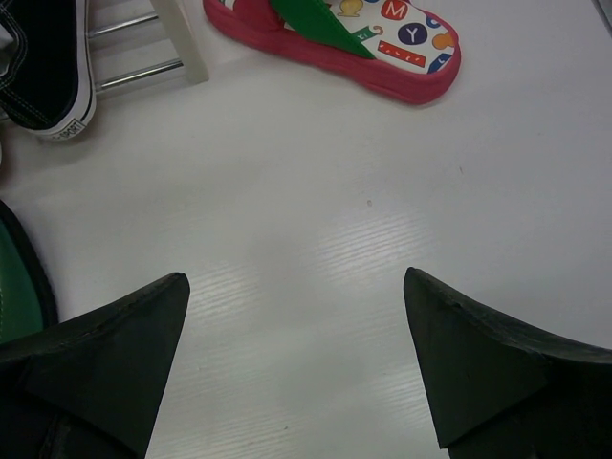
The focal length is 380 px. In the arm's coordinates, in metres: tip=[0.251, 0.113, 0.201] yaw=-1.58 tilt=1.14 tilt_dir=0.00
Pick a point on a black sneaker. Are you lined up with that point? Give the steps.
Black sneaker: at (43, 68)
Going straight down, the gripper lands at: (310, 309)
Offset right in the image ≈ -0.199 m
Offset up in the image ≈ 0.177 m
Image right, in the arm's axes = (cos(yaw), sin(yaw)) = (cos(-1.58), sin(-1.58)) = (-0.009, -1.000)
Image up, in the arm's axes = (-sin(yaw), cos(yaw)) = (1.000, -0.009)
Move = offset right * image right + offset up * image up = -0.199 * (-0.009, -1.000) + 0.177 * (1.000, -0.009) = (0.179, 0.197) m
Target = tip + move = (0.251, 0.113) + (0.179, 0.197) = (0.430, 0.310) m
Length of the move = sqrt(0.179^2 + 0.197^2) = 0.266 m
Lined up (within 0.02 m)? 0.266 >= 0.02, so no
